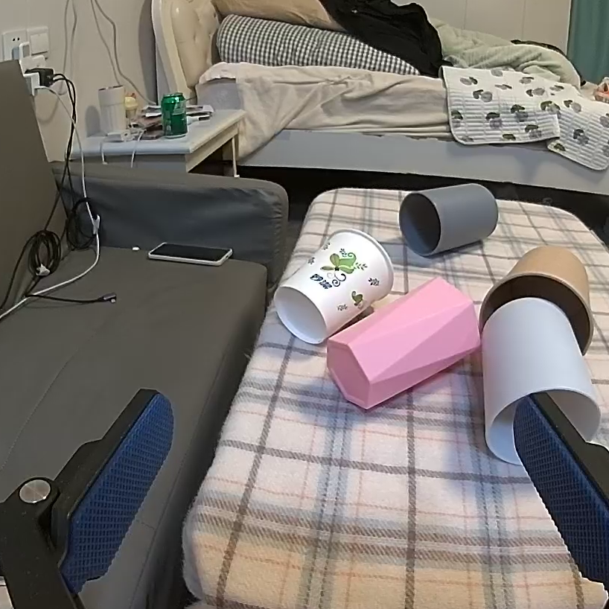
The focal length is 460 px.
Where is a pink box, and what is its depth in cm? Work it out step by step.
Location: (426, 330)
Edge pixels: (335, 381), (473, 304)
Span in pixels = √((473 - 335)² + (381 - 304)²) = 158 px
Physical span ≈ 10.9 cm
Depth = focal length · physical span / span in pixels = 460 · 10.9 / 158 = 31.7 cm
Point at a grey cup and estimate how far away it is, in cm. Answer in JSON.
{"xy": [443, 219], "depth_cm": 46.3}
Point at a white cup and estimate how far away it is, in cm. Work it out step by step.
Location: (344, 275)
Edge pixels: (282, 321), (383, 247)
Span in pixels = √((383 - 282)² + (321 - 247)²) = 125 px
Physical span ≈ 10.1 cm
Depth = focal length · physical span / span in pixels = 460 · 10.1 / 125 = 37.2 cm
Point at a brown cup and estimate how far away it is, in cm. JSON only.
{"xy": [546, 272], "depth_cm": 30.1}
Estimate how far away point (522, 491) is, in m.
0.238
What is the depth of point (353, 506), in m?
0.233
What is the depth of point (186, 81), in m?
1.510
